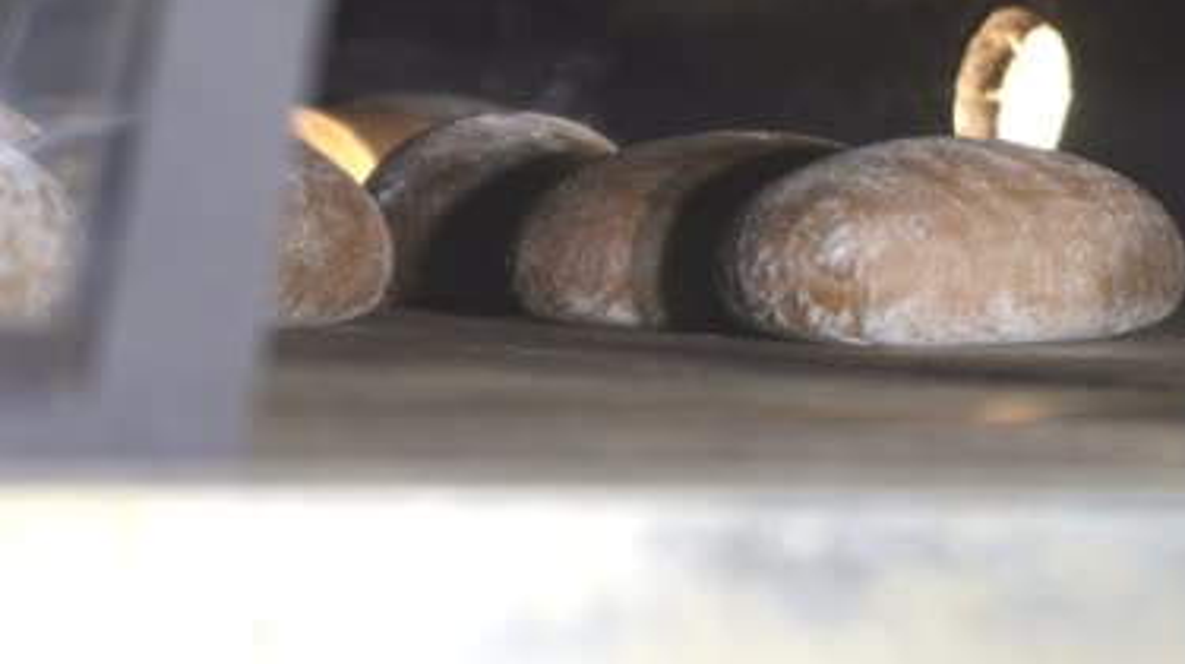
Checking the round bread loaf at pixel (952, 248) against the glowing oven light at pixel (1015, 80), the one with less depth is the round bread loaf.
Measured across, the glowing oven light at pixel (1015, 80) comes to 0.3 feet.
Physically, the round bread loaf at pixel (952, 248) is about 0.8 feet in length.
